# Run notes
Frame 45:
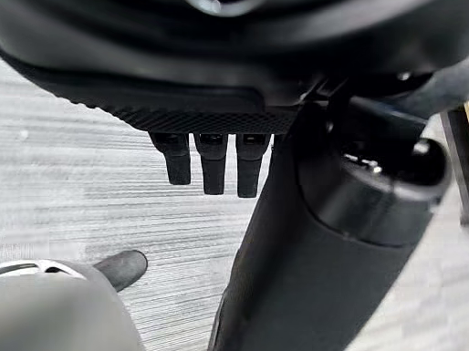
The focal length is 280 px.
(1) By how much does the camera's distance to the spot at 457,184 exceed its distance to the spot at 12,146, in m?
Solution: 0.452 m
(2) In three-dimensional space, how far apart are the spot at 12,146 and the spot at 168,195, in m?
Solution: 0.292 m
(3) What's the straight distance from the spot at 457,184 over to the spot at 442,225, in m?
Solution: 0.201 m
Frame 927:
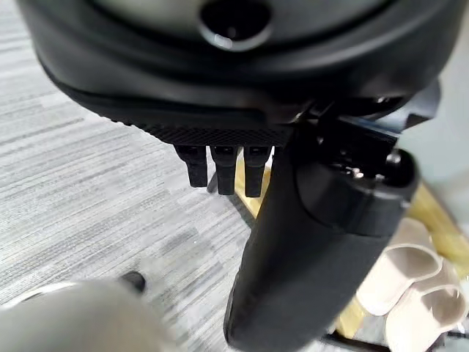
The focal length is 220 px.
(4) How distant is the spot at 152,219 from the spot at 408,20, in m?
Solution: 0.641 m
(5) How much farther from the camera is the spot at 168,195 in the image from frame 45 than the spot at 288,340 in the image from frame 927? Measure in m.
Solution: 0.510 m
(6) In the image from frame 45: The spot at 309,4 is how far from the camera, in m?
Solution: 0.043 m
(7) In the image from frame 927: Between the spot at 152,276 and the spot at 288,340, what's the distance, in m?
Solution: 0.570 m
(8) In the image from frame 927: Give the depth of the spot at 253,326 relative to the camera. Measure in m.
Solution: 0.075 m
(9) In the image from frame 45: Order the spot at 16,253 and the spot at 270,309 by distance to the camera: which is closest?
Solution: the spot at 270,309
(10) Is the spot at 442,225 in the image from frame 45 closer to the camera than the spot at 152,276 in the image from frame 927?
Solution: no
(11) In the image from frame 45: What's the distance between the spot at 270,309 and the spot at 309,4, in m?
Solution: 0.062 m
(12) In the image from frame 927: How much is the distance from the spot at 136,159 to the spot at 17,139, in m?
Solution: 0.272 m
